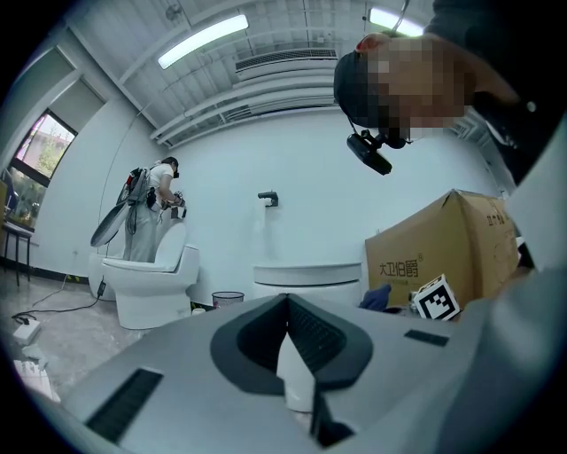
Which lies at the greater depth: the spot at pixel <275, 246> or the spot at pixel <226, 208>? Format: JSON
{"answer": "spot at pixel <226, 208>"}
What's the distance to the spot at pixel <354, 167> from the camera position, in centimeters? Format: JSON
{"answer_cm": 118.3}
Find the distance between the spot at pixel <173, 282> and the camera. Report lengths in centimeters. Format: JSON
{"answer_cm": 74.1}
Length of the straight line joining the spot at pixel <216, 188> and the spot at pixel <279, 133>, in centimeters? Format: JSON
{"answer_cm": 102.2}
